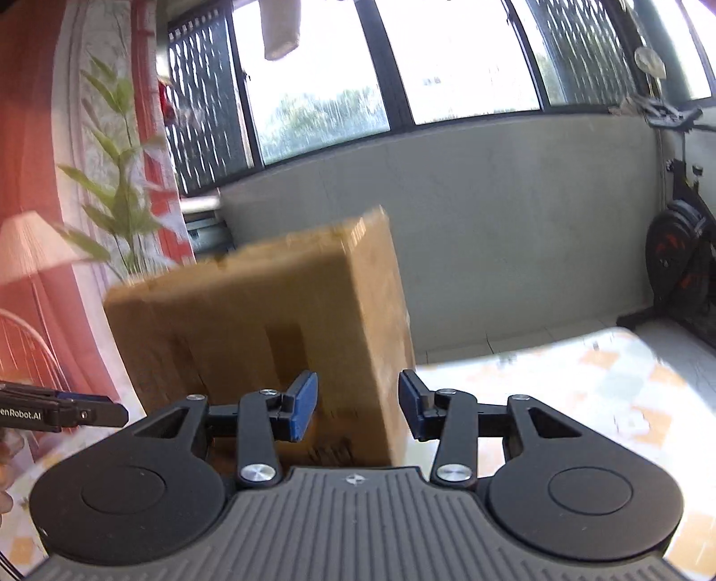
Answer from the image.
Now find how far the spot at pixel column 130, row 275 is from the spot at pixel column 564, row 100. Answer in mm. roughly 1941 mm
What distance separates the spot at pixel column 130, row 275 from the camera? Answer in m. roughly 0.661 m
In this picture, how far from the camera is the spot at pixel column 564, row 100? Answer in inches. roughly 48.9 in
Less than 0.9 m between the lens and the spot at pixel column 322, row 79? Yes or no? no
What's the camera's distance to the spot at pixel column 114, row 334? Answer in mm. roughly 297 mm
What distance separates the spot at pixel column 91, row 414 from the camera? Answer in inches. roughly 6.4 in
